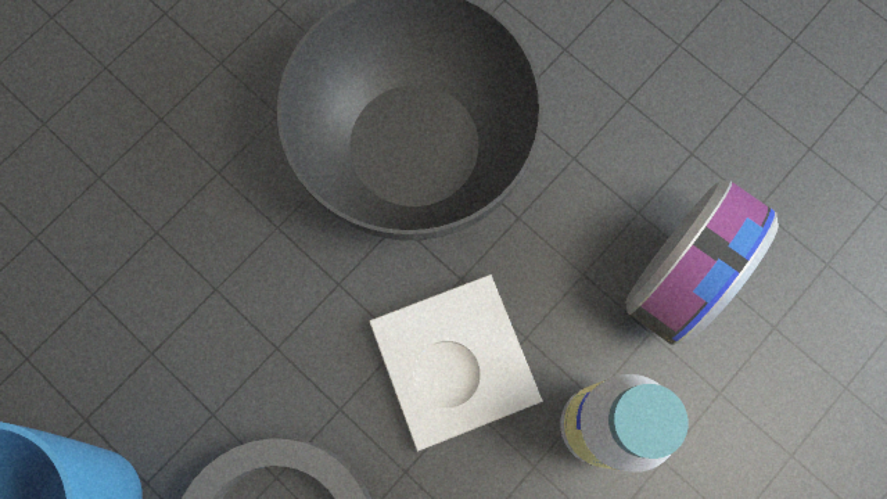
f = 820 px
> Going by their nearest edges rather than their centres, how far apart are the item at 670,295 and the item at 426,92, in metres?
0.080 meters
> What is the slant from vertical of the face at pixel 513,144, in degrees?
34°
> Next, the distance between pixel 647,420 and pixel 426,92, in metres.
0.239 meters
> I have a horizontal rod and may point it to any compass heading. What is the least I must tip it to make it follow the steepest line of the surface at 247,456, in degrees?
0°
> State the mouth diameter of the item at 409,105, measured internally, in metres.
0.132 meters
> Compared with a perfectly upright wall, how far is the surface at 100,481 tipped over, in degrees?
6°
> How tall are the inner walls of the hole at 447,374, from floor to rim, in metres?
0.007 meters
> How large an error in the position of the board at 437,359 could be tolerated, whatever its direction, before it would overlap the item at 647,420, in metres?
0.013 meters
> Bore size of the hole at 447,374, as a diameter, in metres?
0.036 meters
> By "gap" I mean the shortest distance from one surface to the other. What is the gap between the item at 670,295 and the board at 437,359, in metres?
0.060 meters
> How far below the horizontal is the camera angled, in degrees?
77°
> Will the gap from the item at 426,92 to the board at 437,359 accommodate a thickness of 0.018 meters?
yes
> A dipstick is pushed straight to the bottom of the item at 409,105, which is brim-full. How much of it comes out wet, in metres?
0.057 meters
